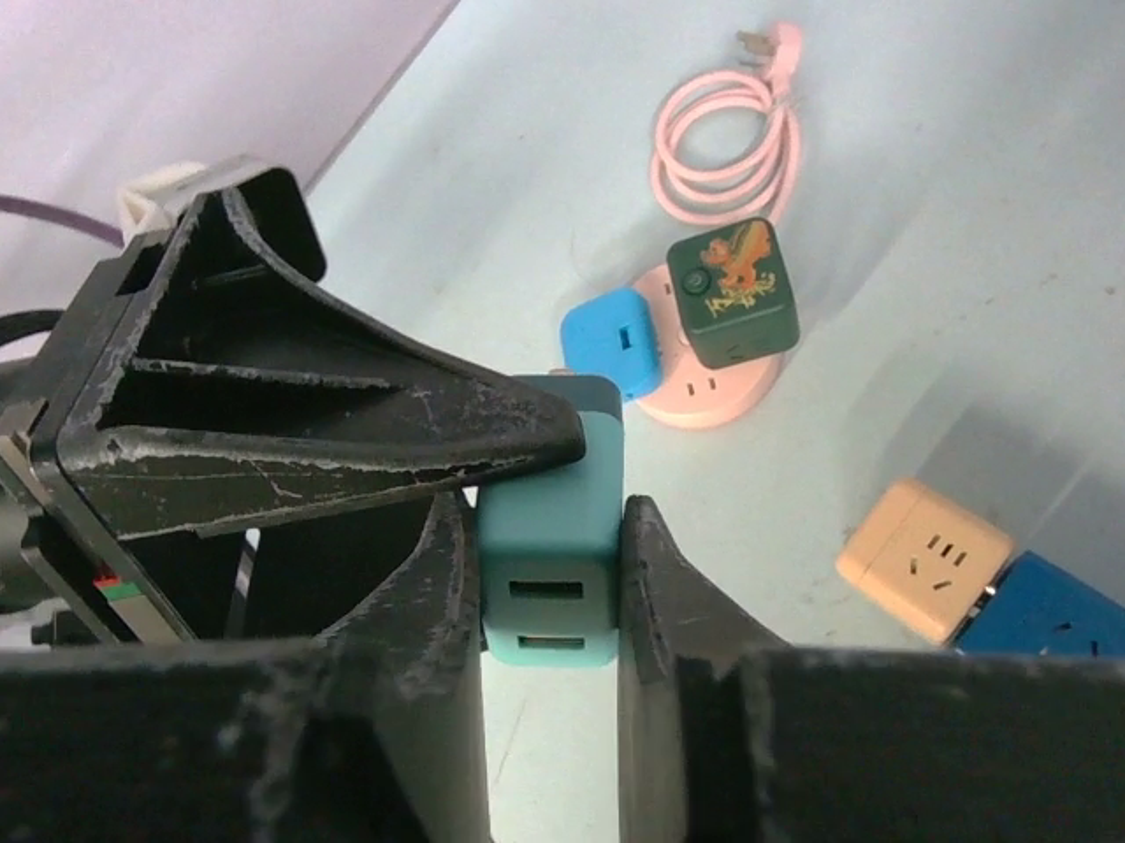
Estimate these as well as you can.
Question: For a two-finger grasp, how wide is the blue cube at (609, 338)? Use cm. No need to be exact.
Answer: 6 centimeters

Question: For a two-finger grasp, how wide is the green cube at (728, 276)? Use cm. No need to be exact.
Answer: 6 centimeters

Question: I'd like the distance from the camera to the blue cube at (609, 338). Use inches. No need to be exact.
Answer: 18 inches

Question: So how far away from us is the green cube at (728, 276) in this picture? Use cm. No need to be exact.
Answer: 38 centimeters

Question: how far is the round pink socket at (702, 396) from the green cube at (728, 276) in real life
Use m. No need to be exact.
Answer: 0.08 meters

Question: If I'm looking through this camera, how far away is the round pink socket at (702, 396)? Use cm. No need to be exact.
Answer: 43 centimeters

